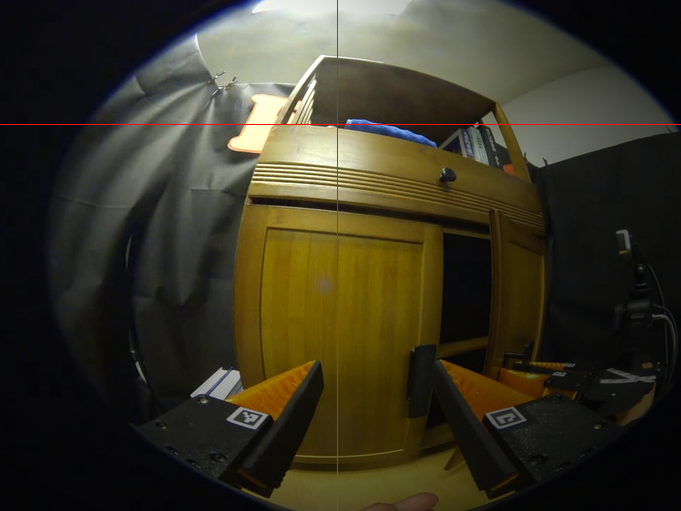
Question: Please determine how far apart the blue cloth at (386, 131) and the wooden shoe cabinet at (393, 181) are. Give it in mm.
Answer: 134 mm

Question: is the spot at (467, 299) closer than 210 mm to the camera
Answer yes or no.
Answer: no

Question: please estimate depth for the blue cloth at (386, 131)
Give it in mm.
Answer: 333 mm

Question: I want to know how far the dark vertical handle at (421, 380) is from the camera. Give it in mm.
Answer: 230 mm

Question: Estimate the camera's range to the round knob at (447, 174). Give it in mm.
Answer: 288 mm

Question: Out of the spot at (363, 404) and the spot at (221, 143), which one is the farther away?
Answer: the spot at (221, 143)

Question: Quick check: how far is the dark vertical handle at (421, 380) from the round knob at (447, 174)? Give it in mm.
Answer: 327 mm

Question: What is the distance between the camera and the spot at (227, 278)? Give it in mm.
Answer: 595 mm

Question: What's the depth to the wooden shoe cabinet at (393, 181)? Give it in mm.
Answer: 292 mm

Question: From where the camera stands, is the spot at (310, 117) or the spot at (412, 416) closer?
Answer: the spot at (412, 416)

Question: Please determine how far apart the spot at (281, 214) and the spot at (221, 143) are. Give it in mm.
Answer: 593 mm

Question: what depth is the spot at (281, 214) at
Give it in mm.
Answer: 266 mm

